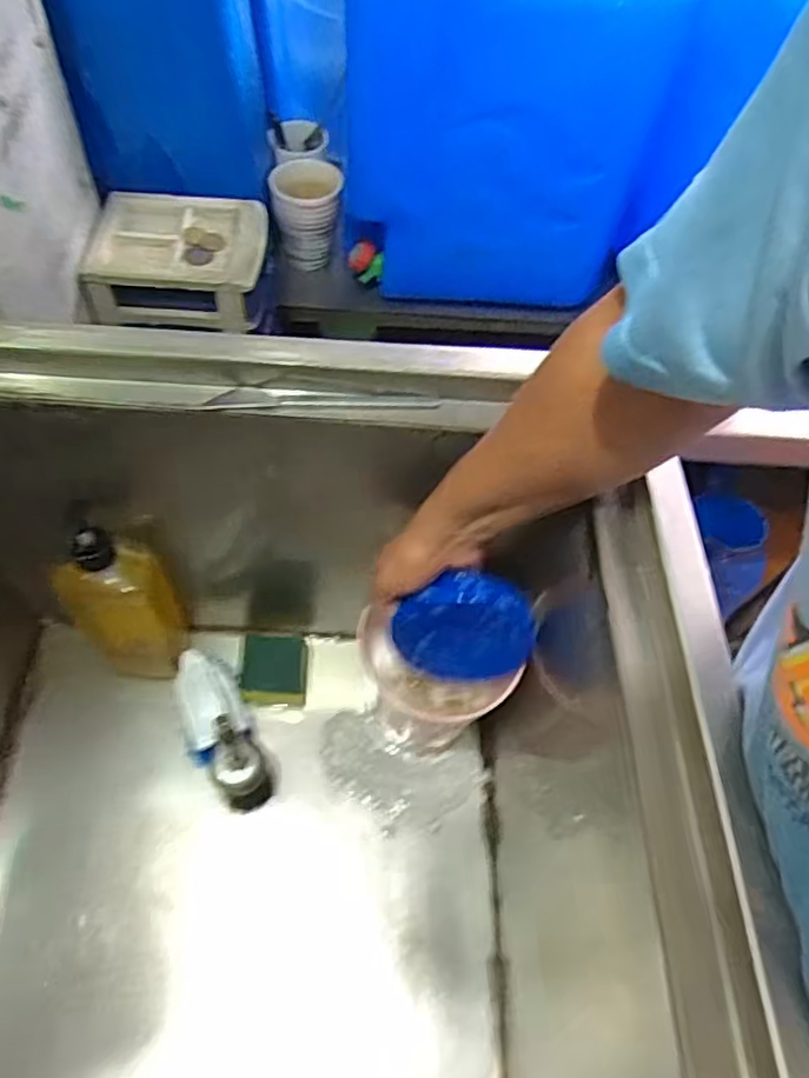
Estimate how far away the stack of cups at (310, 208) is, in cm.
86.9
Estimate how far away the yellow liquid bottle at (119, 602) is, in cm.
68.5
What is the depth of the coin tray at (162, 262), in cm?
71.3
